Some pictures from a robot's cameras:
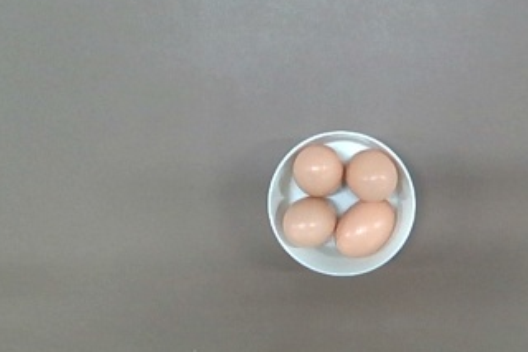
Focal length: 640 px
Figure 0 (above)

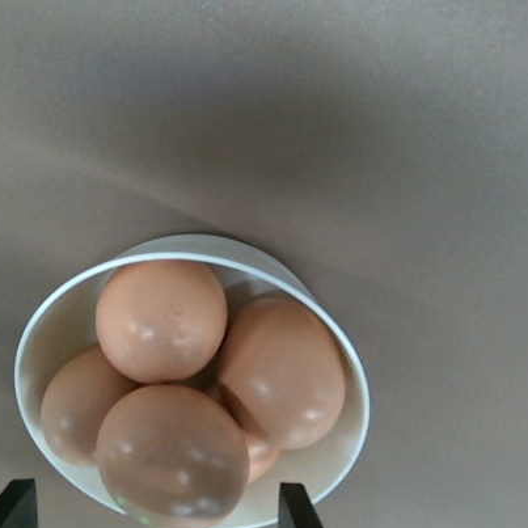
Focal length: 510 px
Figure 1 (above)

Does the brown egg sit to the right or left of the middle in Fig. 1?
Left.
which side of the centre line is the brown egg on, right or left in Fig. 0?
Right.
